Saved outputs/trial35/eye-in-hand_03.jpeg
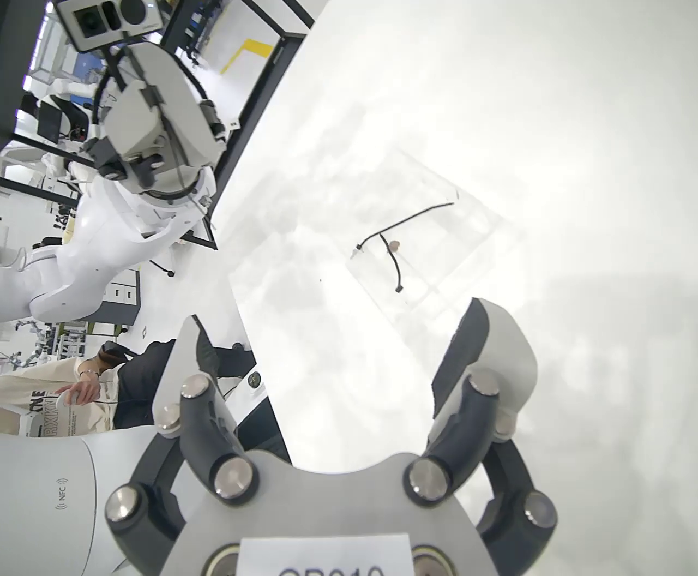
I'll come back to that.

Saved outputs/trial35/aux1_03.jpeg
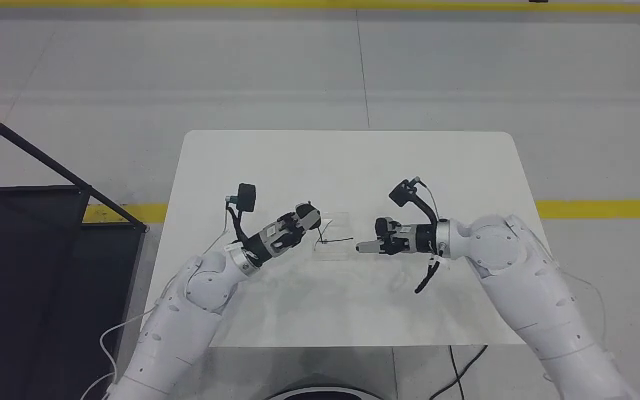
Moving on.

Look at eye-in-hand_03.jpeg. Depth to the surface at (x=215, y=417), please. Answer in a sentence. I'd say 7.2 centimetres.
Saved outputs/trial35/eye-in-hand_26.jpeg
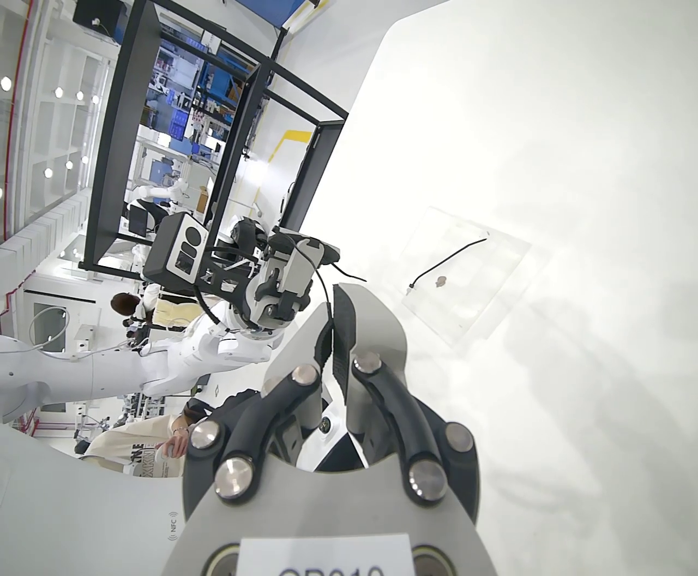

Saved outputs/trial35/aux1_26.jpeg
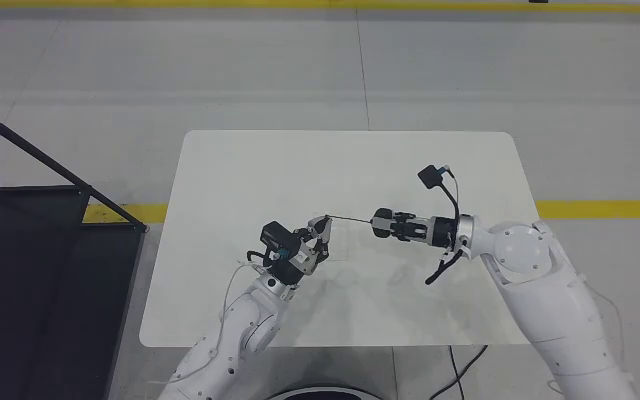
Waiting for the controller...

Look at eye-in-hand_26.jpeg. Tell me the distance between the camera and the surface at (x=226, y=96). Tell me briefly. 363.7 centimetres from the camera.
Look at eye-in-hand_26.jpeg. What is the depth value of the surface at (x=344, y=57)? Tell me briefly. 210.8 centimetres, roughly.
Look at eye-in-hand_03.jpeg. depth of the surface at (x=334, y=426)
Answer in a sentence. Its depth is about 25.6 centimetres.
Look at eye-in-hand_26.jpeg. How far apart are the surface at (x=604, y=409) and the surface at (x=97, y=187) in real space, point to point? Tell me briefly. Around 113.9 centimetres, point to point.
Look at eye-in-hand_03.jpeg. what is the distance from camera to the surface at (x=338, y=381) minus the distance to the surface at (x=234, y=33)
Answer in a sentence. Depth difference is -227.3 centimetres.
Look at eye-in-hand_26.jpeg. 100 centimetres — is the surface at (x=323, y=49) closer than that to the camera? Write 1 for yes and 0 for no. 0
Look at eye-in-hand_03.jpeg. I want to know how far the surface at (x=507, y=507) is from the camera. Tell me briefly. Roughly 6.5 centimetres from the viewpoint.
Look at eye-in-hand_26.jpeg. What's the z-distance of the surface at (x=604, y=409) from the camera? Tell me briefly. Around 16.7 centimetres.
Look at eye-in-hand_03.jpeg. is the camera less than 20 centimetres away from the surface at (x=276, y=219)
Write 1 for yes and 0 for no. 0
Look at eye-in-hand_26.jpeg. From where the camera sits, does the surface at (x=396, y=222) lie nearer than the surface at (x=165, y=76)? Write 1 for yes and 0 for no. 1
